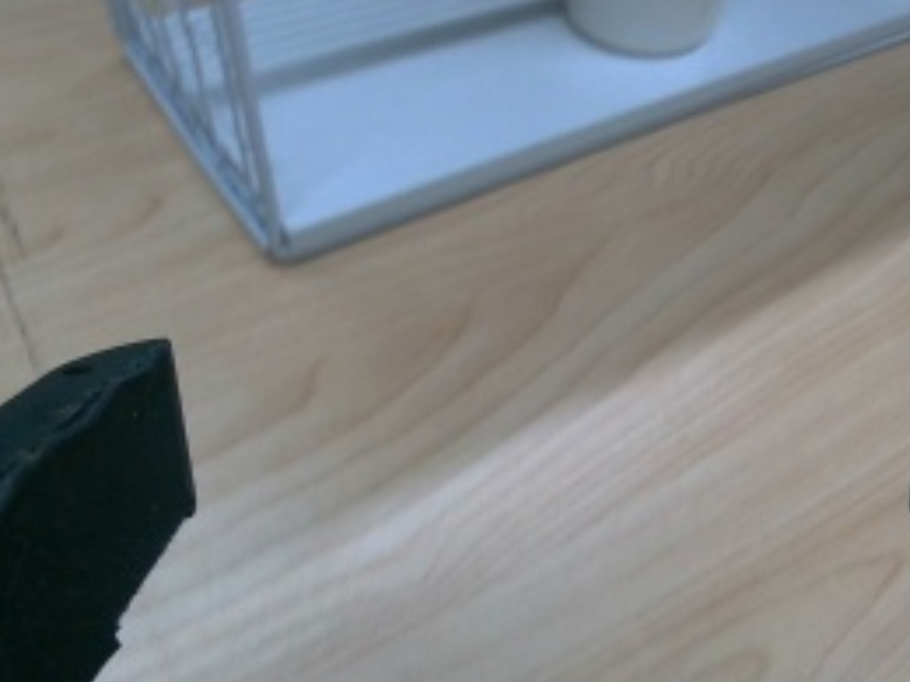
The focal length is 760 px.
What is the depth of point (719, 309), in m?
0.25
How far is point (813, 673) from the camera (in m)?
0.17
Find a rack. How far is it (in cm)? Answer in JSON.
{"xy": [285, 124], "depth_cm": 26.9}
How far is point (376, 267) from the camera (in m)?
0.25
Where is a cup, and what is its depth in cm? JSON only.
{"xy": [649, 5], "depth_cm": 29.1}
